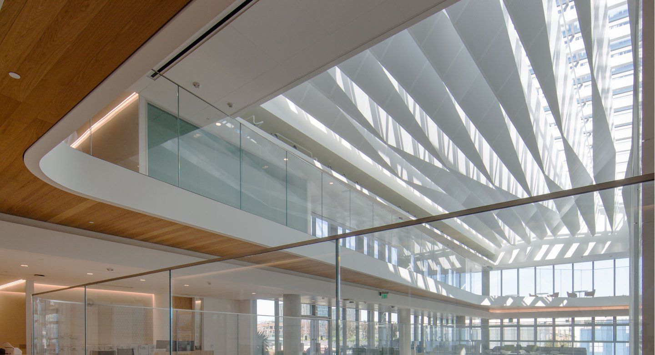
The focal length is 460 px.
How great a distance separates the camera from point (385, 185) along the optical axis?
48.4 feet

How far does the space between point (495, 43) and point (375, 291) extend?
14.6 feet

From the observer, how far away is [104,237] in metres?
8.45

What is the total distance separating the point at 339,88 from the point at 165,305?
14.9ft

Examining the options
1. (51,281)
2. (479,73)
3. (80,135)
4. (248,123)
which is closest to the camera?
(80,135)

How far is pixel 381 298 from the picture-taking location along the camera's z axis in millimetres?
2729

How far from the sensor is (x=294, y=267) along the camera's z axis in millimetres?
3318

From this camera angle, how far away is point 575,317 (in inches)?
79.0

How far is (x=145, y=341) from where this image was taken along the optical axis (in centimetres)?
489

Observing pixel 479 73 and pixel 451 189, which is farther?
pixel 451 189

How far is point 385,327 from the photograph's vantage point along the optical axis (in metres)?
2.69

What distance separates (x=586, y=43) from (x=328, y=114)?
488 cm

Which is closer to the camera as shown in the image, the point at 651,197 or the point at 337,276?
the point at 651,197

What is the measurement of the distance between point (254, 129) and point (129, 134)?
420cm

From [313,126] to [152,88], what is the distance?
565 cm

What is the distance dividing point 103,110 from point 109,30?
3602 millimetres

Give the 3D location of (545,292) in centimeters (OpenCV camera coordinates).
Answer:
(100, 53, 210)

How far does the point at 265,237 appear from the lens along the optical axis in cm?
862

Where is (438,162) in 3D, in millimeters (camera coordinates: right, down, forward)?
(2780, -382, 11422)

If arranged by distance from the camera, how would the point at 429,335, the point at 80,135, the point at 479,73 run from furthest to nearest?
the point at 479,73 → the point at 80,135 → the point at 429,335

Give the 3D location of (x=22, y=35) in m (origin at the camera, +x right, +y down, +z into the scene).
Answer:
(-1.76, -0.82, 2.63)

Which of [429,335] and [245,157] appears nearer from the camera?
[429,335]

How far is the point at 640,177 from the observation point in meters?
1.95
